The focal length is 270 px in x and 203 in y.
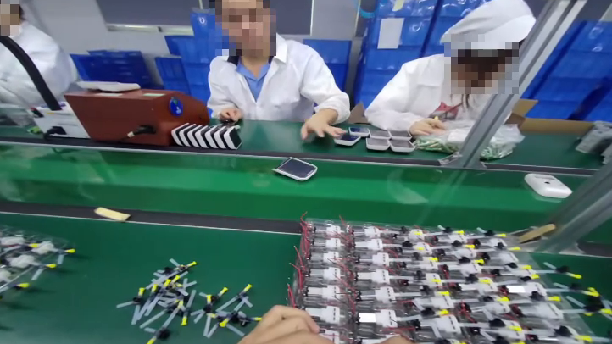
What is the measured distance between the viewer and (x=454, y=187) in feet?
2.504

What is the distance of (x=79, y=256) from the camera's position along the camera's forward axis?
37.8cm

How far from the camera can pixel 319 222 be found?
400mm

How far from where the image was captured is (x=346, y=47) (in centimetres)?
322.4

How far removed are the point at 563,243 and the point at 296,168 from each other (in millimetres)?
507

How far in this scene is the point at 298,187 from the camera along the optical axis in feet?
2.008

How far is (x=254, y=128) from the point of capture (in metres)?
1.234

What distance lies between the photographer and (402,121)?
0.935 meters

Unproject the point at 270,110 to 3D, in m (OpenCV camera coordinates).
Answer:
(-0.149, -0.324, 1.160)

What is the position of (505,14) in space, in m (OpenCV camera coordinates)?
(0.475, -0.487, 0.721)

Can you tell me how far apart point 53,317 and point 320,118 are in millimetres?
825

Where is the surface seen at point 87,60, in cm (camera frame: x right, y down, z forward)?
(-278.8, -183.4, 361.9)

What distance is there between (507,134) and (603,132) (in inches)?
11.96

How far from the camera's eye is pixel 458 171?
0.737m

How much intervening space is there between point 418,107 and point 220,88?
0.807m

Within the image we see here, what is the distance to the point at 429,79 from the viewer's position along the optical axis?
1.019m

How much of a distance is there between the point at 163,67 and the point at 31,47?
2.958m
